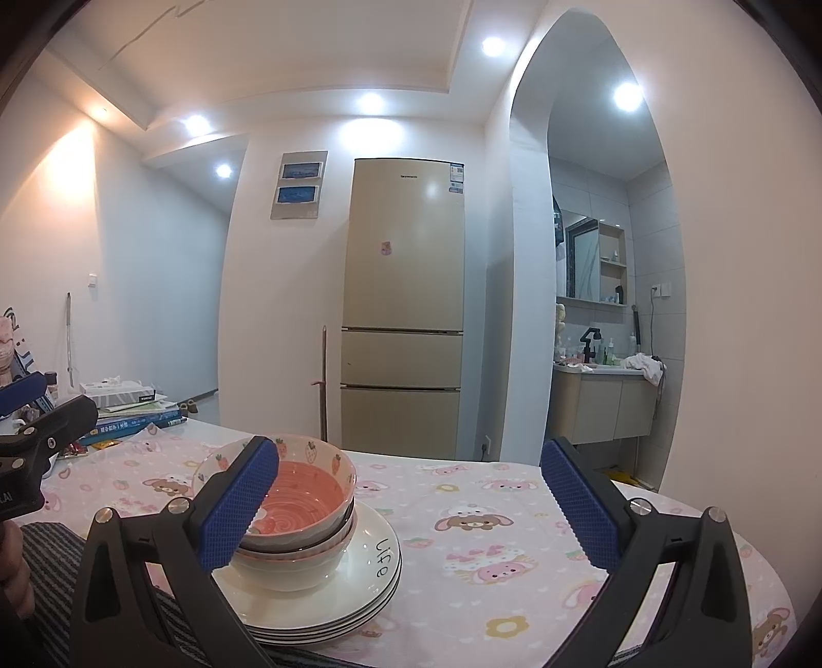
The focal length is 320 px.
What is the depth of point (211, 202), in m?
2.928
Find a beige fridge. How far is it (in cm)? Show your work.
Position in the image: (406, 223)
Edge pixels: (343, 304), (462, 310)
Size in pixels = sqrt((462 - 343)^2 + (310 - 304)^2) = 119 px
Actual size ≈ 50.6 cm
Depth = focal length * actual size / size in pixels = 320 * 50.6 / 119 = 136.1 cm
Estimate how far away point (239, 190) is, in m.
1.739
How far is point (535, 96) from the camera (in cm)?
118.7
